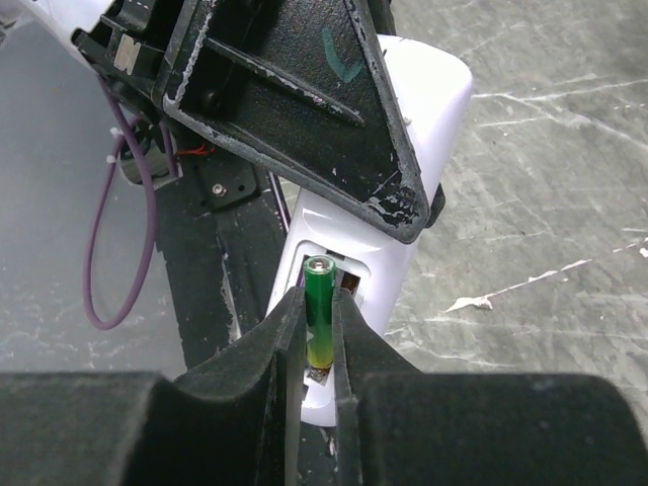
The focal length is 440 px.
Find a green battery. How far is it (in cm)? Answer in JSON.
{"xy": [320, 305], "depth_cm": 13.8}
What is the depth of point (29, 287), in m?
0.444
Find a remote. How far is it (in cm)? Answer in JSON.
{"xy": [401, 253], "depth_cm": 14.3}
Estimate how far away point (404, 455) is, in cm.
3.0
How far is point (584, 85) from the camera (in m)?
0.375
